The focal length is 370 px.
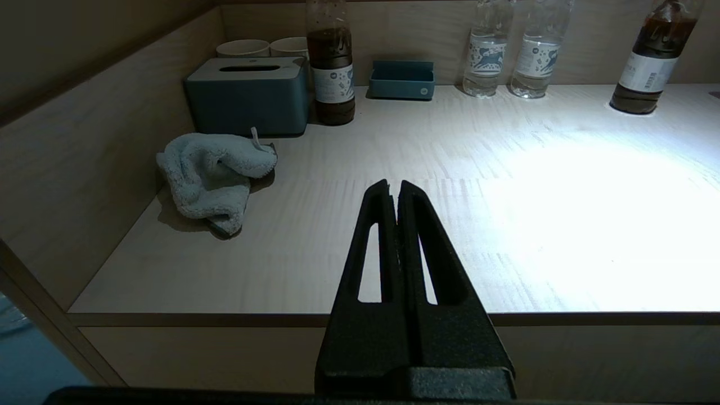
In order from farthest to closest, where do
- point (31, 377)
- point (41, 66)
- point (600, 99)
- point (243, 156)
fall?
point (600, 99), point (31, 377), point (243, 156), point (41, 66)

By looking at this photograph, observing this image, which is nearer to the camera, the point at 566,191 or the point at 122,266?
the point at 122,266

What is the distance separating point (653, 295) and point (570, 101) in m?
0.43

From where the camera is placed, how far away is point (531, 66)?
2.059 ft

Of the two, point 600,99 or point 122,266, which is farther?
point 600,99

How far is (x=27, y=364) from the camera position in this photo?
52.1 cm

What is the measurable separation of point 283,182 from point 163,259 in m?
0.16

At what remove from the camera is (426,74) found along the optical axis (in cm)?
65.9

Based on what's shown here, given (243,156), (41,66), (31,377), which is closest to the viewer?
(41,66)

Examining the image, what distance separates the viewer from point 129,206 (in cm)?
39.0

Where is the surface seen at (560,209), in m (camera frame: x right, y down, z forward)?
(0.226, 0.002, 0.416)

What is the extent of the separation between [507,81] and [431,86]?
0.583 ft

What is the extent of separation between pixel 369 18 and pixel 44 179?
534 millimetres

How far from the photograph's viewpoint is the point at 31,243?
277 mm

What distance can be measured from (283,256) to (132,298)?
0.446 ft

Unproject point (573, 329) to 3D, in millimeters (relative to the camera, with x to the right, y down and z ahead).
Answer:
(187, 108, 323)

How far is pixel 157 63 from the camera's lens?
1.451ft

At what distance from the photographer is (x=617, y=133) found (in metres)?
0.56

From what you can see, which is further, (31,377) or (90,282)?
(31,377)

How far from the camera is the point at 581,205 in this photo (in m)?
0.42

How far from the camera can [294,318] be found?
31.3 cm

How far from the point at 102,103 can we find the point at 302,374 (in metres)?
0.33

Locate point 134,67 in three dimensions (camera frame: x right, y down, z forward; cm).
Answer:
(-25.0, -15.4, 39.9)
